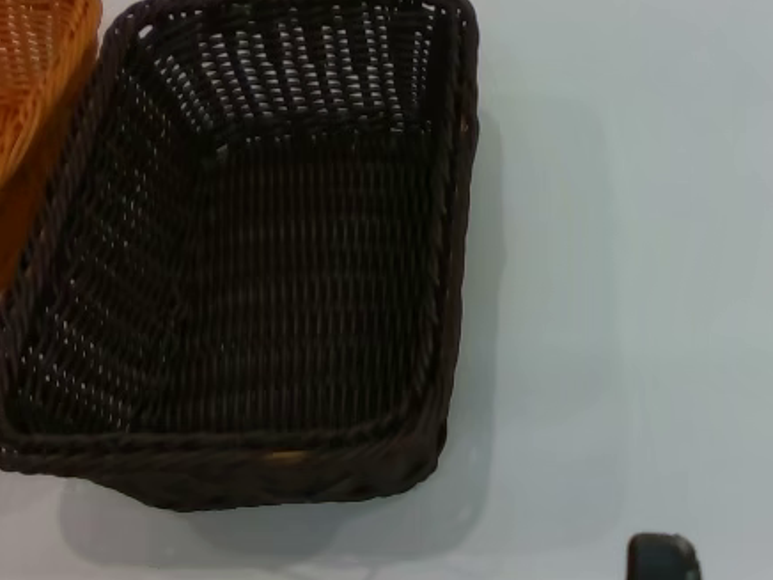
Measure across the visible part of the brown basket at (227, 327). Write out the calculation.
Physical size ≈ 19.0 cm
Opposite edges: (40, 222), (462, 259)
Size in the image = sqrt((462 - 40)^2 + (259 - 222)^2) = 424 px
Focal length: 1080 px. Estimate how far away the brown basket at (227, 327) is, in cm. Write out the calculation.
Distance = focal length * physical size / size in the image = 1080 * 19.0 / 424 = 48.4 cm
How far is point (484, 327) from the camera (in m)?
0.523
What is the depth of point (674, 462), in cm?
48.0
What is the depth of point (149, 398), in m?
0.506
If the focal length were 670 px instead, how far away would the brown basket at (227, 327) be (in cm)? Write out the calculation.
Distance = focal length * physical size / size in the image = 670 * 19.0 / 424 = 30.0 cm
